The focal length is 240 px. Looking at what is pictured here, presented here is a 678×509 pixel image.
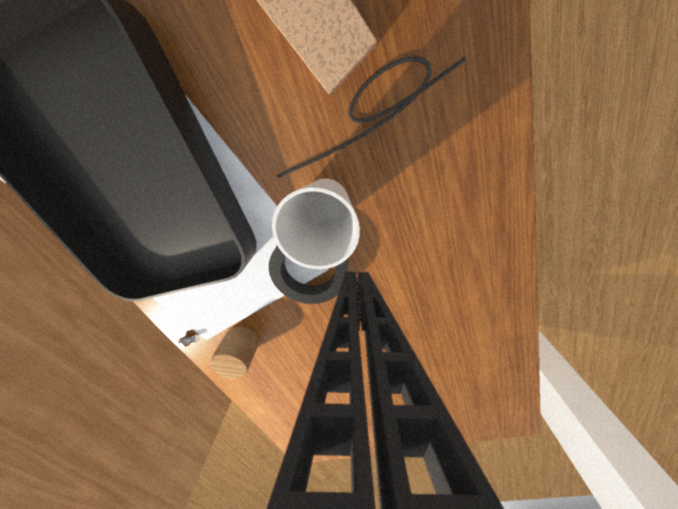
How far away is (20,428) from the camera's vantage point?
0.470m

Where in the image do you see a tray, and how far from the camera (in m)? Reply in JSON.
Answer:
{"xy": [113, 150], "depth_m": 0.285}

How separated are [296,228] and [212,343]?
0.323m

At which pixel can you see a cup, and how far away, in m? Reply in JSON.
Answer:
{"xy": [316, 225], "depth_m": 0.299}

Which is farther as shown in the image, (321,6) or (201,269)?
(201,269)

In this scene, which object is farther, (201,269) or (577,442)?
(577,442)

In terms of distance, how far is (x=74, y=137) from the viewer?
0.918 ft

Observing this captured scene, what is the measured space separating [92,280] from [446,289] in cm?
87.8

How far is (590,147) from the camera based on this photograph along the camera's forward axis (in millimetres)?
1071

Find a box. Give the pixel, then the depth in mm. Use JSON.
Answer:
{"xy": [324, 36], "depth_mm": 212}

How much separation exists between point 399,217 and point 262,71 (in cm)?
21.7

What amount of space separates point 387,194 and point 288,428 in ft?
1.933

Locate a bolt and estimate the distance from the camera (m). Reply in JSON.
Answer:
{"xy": [187, 340], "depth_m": 0.423}

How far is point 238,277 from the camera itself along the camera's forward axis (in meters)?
0.368

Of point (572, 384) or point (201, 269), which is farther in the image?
point (572, 384)

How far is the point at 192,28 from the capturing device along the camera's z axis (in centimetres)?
23.0

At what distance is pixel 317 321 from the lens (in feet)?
1.325

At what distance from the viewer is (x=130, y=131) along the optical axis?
27.4cm

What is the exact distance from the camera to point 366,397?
0.498m

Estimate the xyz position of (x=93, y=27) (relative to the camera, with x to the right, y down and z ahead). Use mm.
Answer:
(-235, -217, 231)

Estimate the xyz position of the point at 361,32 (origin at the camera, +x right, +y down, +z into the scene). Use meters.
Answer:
(0.019, -0.192, 0.209)

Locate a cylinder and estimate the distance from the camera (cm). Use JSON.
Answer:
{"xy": [234, 353], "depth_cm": 37.4}
